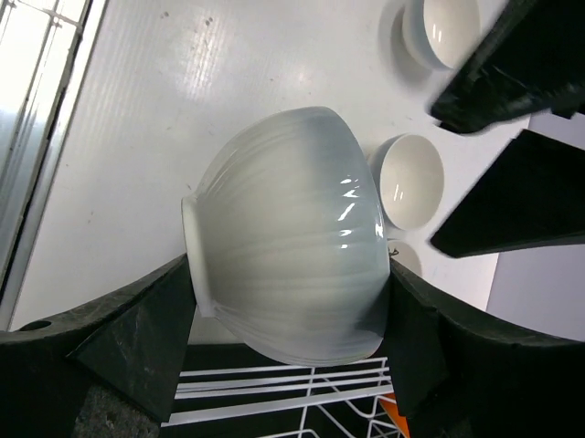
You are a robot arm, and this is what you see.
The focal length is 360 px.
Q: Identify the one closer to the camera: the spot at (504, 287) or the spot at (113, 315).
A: The spot at (113, 315)
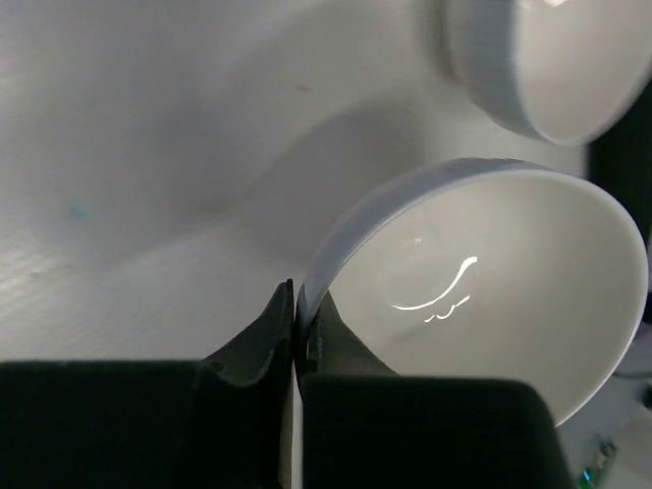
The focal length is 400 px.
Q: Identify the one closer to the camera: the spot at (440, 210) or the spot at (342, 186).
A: The spot at (440, 210)
